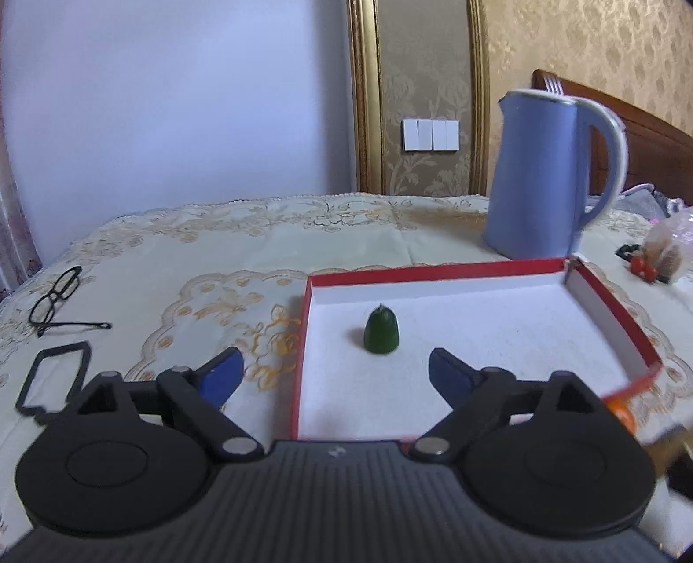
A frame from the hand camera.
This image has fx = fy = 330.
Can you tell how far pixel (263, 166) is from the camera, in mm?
888 millimetres.
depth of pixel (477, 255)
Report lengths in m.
Approximately 0.422 metres.
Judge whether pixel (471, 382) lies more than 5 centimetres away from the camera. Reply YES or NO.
YES
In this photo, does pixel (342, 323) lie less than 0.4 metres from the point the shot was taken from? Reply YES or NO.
YES
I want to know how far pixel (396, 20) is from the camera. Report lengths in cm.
Around 65.9 centimetres.
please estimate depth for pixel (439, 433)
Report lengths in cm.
I'd say 6.7 centimetres.
